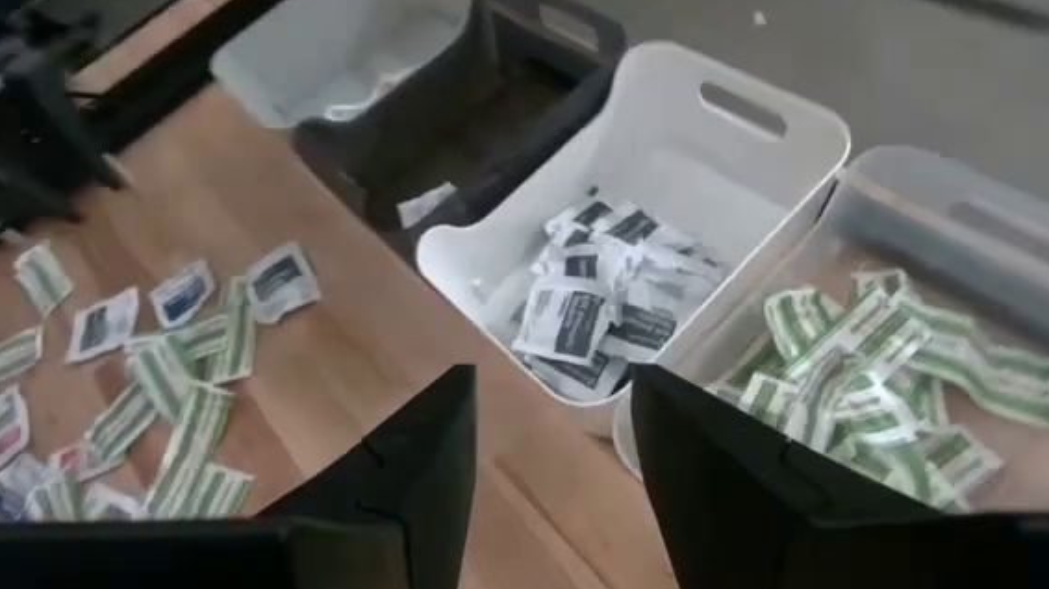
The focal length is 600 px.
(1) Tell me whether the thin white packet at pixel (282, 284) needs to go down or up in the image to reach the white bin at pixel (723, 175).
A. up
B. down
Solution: A. up
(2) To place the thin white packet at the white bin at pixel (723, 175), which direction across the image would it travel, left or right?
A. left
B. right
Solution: B. right
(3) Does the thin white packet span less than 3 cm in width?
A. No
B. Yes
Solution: A. No
